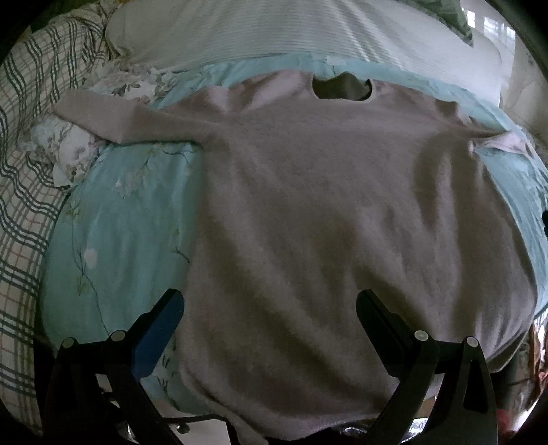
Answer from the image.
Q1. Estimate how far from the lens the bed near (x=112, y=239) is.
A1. 7.7 inches

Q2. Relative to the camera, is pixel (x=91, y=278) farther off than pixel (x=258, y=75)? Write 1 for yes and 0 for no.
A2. 0

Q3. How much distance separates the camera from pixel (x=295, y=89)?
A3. 14.5 inches

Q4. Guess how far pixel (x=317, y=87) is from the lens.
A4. 14.8 inches

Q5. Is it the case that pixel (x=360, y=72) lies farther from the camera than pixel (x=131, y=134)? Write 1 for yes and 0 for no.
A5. 1

